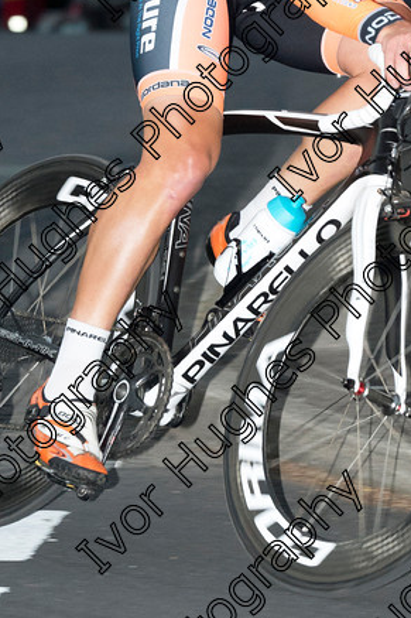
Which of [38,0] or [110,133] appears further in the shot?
[38,0]

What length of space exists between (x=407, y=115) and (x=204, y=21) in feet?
2.95

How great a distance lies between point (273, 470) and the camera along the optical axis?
8152mm

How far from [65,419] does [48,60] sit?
61.0ft

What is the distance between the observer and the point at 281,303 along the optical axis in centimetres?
801

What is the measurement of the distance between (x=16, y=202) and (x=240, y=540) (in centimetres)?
127

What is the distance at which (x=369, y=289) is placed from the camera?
795cm

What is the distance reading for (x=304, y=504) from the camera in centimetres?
835

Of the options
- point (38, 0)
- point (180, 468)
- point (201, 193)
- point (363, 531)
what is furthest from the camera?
point (38, 0)

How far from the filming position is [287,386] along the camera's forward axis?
812cm

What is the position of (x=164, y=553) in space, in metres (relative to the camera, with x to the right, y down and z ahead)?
(-0.10, 0.60, 8.73)

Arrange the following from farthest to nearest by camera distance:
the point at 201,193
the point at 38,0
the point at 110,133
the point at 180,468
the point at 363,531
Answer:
the point at 38,0
the point at 110,133
the point at 201,193
the point at 180,468
the point at 363,531

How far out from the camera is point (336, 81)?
2357 cm

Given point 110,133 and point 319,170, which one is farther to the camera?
point 110,133

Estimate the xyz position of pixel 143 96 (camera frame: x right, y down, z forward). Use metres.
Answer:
(-0.15, -0.52, 8.64)

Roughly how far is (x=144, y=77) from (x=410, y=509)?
1350 millimetres

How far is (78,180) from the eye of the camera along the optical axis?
8.95 m

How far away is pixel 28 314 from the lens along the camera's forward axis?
9140 millimetres

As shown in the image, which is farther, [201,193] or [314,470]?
[201,193]

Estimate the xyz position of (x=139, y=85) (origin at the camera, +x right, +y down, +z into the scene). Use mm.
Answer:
(-164, -552, 8729)

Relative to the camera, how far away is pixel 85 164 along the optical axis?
8956mm

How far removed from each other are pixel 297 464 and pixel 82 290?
26.1 inches

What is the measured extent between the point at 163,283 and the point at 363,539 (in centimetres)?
113
